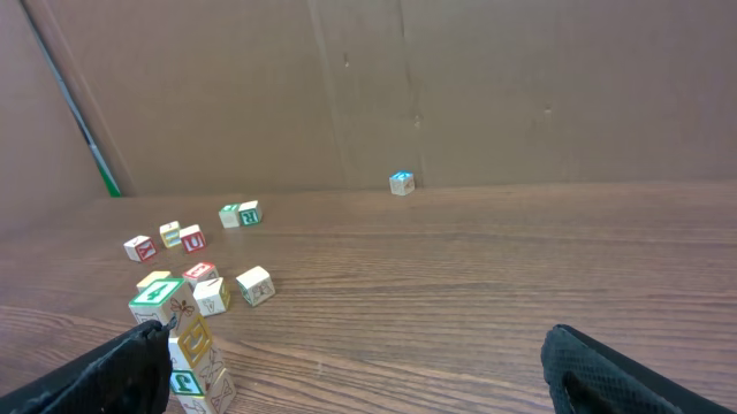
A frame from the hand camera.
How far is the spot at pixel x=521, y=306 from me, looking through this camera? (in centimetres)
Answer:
roughly 35.0 centimetres
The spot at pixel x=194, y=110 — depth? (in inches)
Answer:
roughly 30.7 inches
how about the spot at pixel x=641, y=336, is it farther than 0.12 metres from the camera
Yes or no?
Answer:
yes
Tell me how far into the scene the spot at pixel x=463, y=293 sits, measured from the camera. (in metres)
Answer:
roughly 0.382 metres
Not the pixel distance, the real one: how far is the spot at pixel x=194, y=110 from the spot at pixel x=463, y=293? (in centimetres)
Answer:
roughly 67.3 centimetres
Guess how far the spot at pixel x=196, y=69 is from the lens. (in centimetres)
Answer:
roughly 72.9 centimetres
